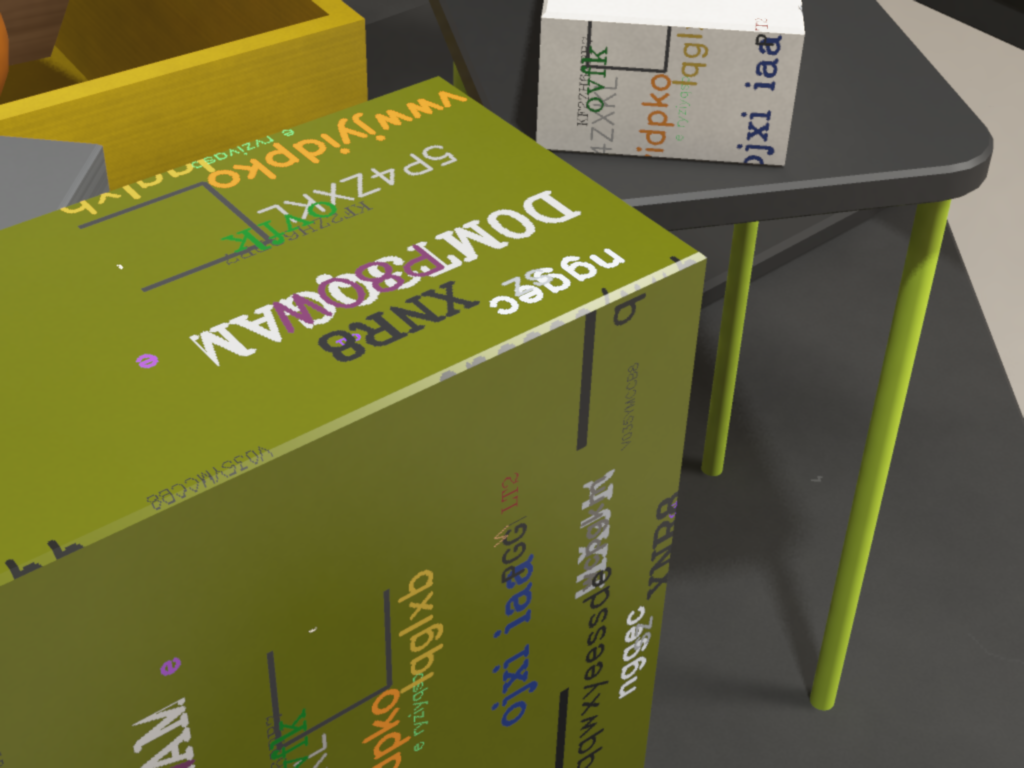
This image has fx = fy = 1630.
How much extra depth does pixel <719, 367> have over pixel <710, 52>?
~6.7 inches
Please report the distance between the lens and pixel <510, 370>.
~7.9 inches
Let me know the depth of pixel <238, 259>.
~8.3 inches
Does pixel <229, 32> appear deeper in the image than pixel <821, 171>? (Y/N)
Y
